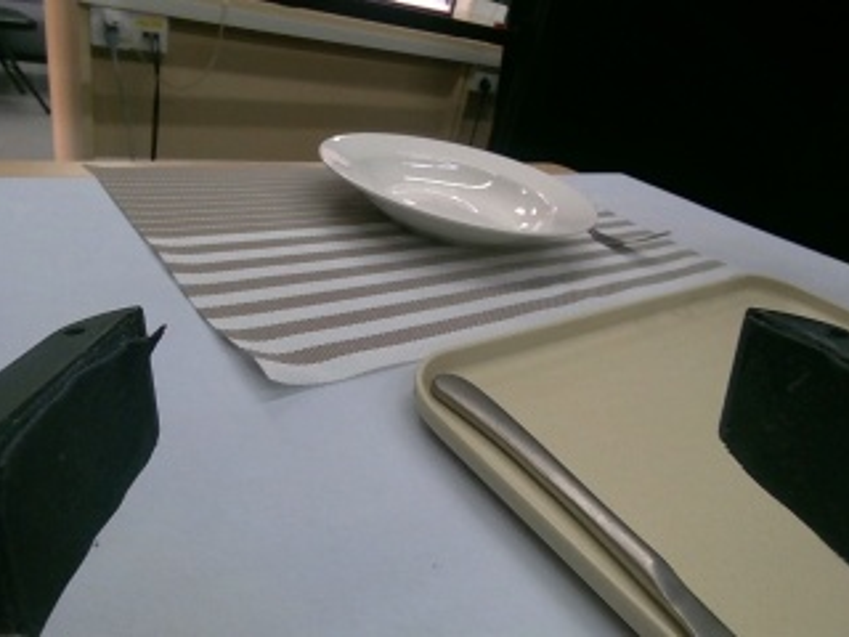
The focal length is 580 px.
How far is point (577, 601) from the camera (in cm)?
17.3
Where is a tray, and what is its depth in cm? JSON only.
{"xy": [608, 378], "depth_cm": 28.7}
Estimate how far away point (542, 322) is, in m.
0.333
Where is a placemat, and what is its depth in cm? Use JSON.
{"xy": [340, 295], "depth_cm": 31.2}
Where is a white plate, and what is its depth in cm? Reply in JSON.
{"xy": [473, 197], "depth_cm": 49.4}
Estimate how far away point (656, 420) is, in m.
0.263
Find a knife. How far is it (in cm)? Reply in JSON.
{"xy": [457, 391], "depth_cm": 24.1}
